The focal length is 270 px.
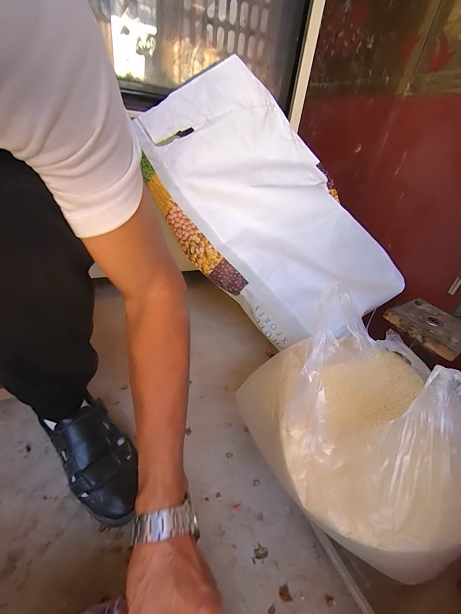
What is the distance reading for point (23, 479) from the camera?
426 millimetres

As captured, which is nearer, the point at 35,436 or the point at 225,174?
the point at 35,436

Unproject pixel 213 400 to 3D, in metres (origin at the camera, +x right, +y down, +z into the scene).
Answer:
(-0.037, 0.198, 0.578)

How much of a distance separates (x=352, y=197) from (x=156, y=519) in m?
1.009

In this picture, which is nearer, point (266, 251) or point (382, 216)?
point (266, 251)

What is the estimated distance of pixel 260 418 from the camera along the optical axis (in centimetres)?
39.0

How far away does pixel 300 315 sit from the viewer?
1.938 ft

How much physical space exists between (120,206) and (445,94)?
0.772m

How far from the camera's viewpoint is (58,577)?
1.123 feet

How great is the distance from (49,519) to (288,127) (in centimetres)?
90.3

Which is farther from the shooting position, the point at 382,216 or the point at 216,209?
the point at 382,216

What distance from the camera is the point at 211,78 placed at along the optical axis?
0.599 m

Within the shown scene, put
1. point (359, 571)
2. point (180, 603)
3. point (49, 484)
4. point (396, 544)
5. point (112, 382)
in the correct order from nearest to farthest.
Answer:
point (180, 603)
point (396, 544)
point (359, 571)
point (49, 484)
point (112, 382)

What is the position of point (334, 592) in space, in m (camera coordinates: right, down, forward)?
(0.136, 0.374, 0.357)

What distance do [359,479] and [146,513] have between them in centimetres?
20.5

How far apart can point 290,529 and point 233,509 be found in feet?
0.292

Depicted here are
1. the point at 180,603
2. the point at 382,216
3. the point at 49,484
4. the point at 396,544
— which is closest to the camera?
the point at 180,603

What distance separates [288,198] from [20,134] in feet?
1.845

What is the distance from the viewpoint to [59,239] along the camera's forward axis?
0.196 m

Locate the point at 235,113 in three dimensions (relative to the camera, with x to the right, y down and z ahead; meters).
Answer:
(0.011, -0.442, 0.623)

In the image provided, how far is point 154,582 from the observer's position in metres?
0.205

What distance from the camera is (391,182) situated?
0.810 m

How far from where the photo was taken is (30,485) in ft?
1.378
